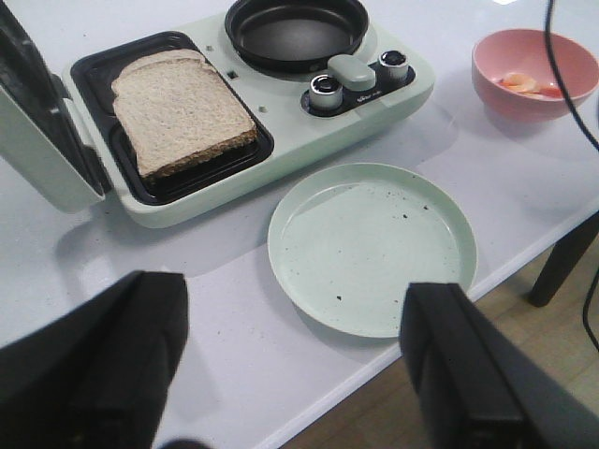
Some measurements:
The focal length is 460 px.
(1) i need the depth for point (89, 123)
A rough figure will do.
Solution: 45 centimeters
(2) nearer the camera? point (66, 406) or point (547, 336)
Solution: Point (66, 406)
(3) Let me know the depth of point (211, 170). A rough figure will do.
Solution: 41 centimeters
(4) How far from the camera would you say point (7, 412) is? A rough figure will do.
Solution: 6 centimeters
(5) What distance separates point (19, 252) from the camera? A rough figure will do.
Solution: 43 centimeters
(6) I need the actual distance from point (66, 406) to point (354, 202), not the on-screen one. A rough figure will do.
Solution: 40 centimeters
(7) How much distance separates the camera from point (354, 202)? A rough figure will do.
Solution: 46 centimeters
